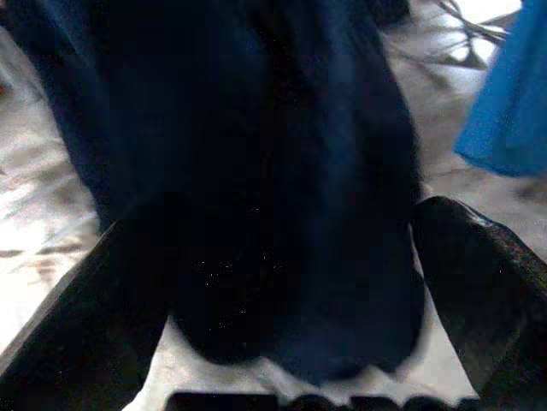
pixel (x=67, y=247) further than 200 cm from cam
no
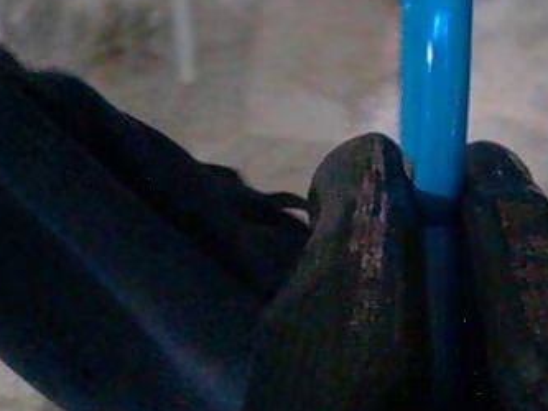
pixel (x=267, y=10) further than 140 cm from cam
no
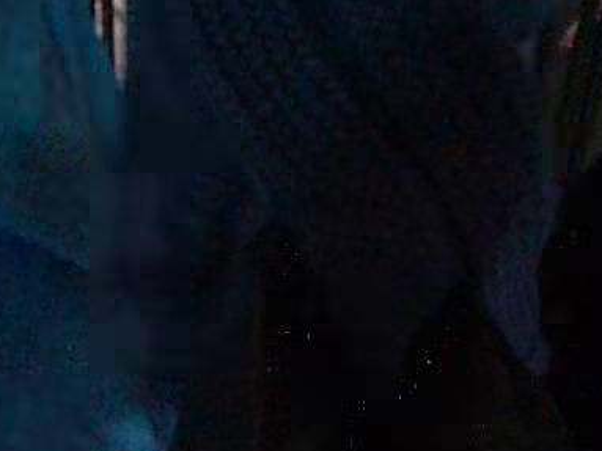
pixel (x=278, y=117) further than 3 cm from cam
yes
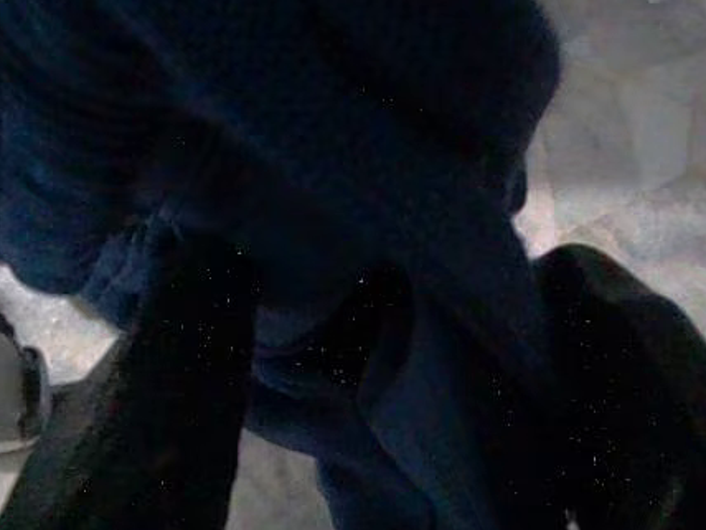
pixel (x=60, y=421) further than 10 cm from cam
no
